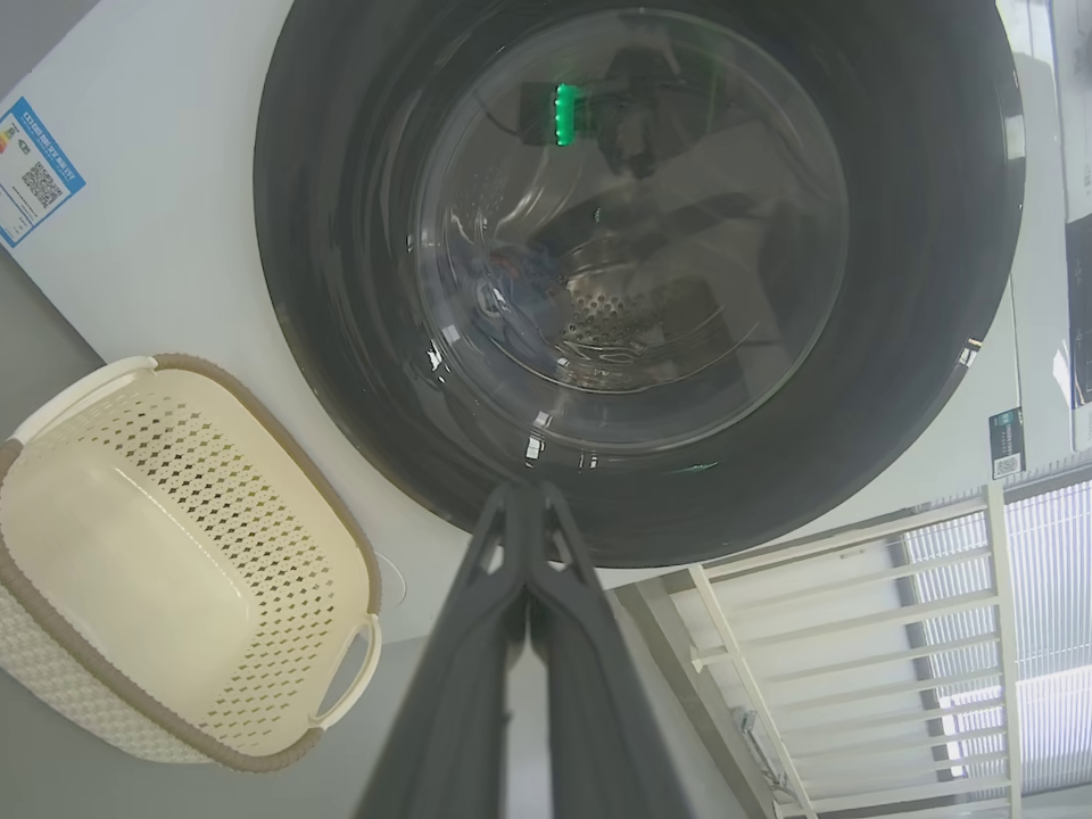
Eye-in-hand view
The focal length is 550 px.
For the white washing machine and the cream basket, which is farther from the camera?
white washing machine

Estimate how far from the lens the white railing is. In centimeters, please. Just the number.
157.4

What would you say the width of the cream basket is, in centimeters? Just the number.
28.4

